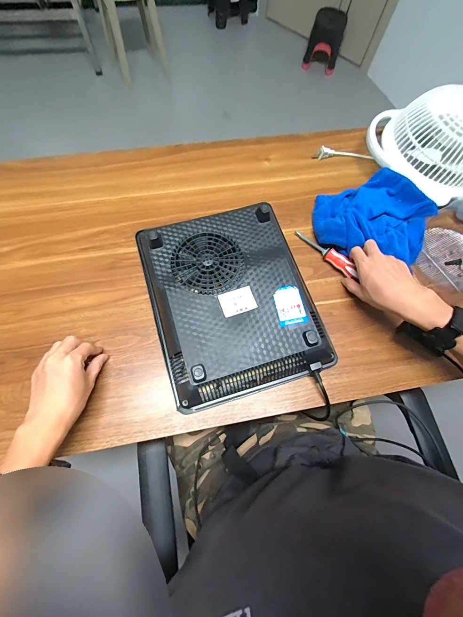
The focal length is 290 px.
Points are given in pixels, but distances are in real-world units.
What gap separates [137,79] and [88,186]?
1.961m

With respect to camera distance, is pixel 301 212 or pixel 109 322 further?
pixel 301 212

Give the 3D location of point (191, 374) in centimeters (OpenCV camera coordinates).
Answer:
(-5.8, 9.7, 42.4)

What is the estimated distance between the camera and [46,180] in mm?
603

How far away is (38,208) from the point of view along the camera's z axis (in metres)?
0.582

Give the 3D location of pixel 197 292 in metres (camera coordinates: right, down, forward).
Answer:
(-0.056, -0.027, 0.478)

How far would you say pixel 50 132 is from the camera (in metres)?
2.114

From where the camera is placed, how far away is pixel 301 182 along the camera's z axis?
638 mm

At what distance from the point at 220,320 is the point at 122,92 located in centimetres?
228.9

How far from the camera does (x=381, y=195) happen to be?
59.3 centimetres

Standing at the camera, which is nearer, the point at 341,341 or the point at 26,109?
the point at 341,341

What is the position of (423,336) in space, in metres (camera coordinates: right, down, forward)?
(0.286, 0.042, 0.431)

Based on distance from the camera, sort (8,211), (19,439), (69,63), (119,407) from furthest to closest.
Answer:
(69,63)
(8,211)
(119,407)
(19,439)

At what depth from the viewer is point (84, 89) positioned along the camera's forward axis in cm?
193.7

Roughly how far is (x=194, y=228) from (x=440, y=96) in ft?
1.810

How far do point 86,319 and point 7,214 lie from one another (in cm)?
28.7

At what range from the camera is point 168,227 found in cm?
52.9

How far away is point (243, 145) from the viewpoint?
0.673m

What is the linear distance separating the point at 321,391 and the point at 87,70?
2443 mm

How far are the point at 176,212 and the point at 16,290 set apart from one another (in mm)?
327

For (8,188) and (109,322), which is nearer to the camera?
(109,322)

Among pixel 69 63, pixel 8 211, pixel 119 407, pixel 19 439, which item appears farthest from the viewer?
pixel 69 63

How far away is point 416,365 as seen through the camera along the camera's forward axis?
502 mm
